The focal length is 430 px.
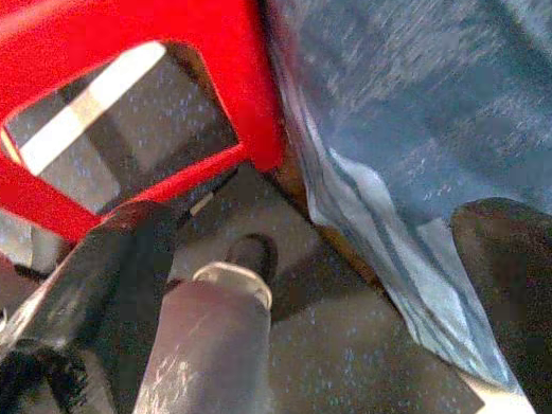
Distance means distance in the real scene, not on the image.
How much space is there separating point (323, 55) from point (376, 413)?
0.514 meters

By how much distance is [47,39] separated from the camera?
9.31 inches

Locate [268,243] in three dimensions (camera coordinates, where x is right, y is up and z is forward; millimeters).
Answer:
(-11, -50, 608)

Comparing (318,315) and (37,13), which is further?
(318,315)

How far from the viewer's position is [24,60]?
0.242 metres

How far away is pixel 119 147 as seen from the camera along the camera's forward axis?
0.623m

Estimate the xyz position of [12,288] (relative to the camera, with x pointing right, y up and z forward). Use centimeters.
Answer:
(-27.2, -8.4, 43.1)

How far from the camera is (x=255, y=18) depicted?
1.034ft

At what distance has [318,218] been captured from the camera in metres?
0.529

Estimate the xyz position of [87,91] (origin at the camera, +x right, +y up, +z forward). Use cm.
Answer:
(-28.4, 17.4, 62.9)

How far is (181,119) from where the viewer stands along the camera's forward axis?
621mm

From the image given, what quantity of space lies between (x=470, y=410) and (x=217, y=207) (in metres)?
0.432

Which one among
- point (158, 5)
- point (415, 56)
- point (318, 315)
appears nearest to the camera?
point (415, 56)

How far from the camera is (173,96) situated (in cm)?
62.2

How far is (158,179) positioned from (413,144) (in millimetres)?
463

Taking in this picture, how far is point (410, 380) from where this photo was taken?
58.4cm

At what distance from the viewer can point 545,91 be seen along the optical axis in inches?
5.57

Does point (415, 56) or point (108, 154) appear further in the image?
point (108, 154)

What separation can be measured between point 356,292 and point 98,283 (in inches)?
21.95

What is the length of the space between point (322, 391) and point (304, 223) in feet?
0.748

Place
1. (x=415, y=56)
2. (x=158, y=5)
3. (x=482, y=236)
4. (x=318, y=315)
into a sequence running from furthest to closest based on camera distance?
(x=318, y=315) > (x=158, y=5) > (x=415, y=56) > (x=482, y=236)

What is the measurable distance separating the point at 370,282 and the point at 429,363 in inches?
5.11

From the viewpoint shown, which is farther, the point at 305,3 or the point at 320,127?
the point at 320,127
